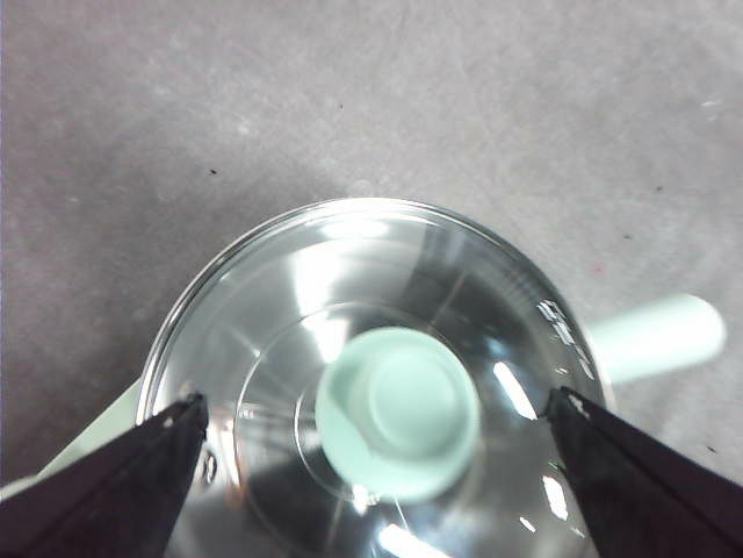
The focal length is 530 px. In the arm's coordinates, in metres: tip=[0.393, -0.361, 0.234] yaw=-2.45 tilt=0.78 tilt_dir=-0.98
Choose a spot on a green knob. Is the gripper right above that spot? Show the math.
Green knob: at (401, 409)
Where the gripper would land: (379, 415)
Error right in the image ≈ 0.005 m
Error up in the image ≈ 0.001 m
Image right, in the arm's axes = (cos(yaw), sin(yaw)) = (cos(-2.45), sin(-2.45)) = (-0.770, -0.638)
Image up, in the arm's axes = (-sin(yaw), cos(yaw)) = (0.638, -0.770)
Move = error right * image right + error up * image up = 0.005 * (-0.770, -0.638) + 0.001 * (0.638, -0.770) = (-0.003, -0.004) m
Goal = tip + move = (0.393, -0.361) + (-0.003, -0.004) = (0.390, -0.365) m
Length of the move = sqrt((-0.003)^2 + (-0.004)^2) = 0.005 m
Lined up (within 0.02 m)? 0.005 < 0.02, so yes
